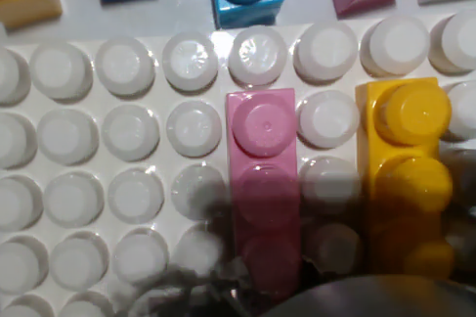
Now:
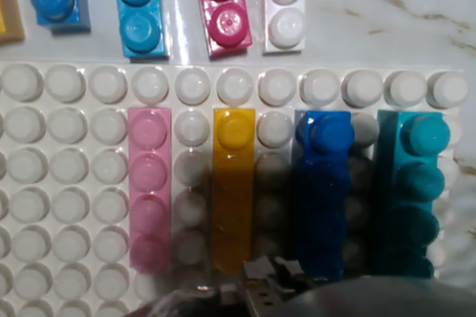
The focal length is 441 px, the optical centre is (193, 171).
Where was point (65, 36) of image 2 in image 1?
[121, 4]
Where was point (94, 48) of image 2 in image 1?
[162, 17]
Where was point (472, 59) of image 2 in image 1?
out of view
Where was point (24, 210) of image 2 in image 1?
[73, 270]
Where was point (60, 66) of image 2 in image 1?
[117, 39]
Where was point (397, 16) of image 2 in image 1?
out of view
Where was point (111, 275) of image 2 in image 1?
out of view
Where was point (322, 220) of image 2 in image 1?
out of view
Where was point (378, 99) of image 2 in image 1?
out of view
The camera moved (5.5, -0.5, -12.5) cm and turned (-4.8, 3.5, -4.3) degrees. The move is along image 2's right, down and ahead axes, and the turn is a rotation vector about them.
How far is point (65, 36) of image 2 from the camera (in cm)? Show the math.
Same point in image 1: (121, 4)
Lens distortion: small
Corrected for the turn = (121, 4) rotated by (4.8, -3.5, 4.3) degrees = (105, -48)
Shift in y = -48 - 36 = -84 px
Pixels from centre = -48 - 171 = -219 px
Depth = (focal length * move down - pixels from centre * move ahead) / shift = (441 * (-0.5) - (-219) * (-12.5)) / (-84) = (-220.5 - 2737.5) / (-84) = -2958 / (-84) = 35.2 cm
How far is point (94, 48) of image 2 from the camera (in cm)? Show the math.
Same point in image 1: (162, 17)
Lens distortion: small
Corrected for the turn = (162, 17) rotated by (4.8, -3.5, 4.3) degrees = (147, -30)
Shift in y = -30 - 48 = -78 px
Pixels from centre = -30 - 171 = -201 px
Depth = (focal length * move down - pixels from centre * move ahead) / shift = (441 * (-0.5) - (-201) * (-12.5)) / (-78) = (-220.5 - 2512.5) / (-78) = -2733 / (-78) = 35.0 cm
